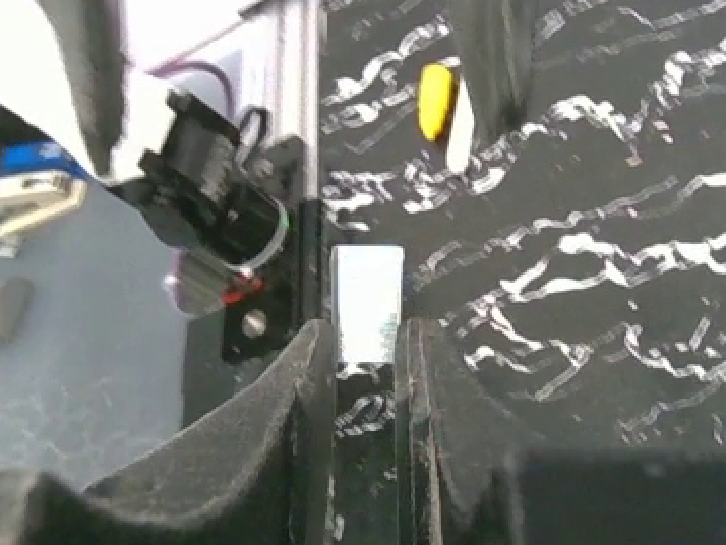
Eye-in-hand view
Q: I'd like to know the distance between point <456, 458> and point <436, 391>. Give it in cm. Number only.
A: 2.3
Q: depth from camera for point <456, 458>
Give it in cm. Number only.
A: 8.0
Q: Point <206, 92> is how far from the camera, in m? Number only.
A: 0.813
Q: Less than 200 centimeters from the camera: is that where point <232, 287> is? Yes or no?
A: yes
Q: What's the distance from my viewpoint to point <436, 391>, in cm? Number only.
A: 10.3
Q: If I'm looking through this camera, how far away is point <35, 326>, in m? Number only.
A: 0.785
